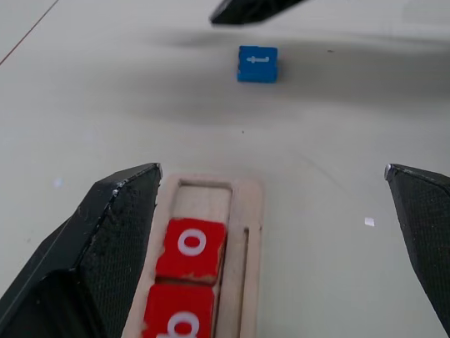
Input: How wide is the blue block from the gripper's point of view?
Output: 2.7 cm.
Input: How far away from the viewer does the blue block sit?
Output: 24.7 cm.
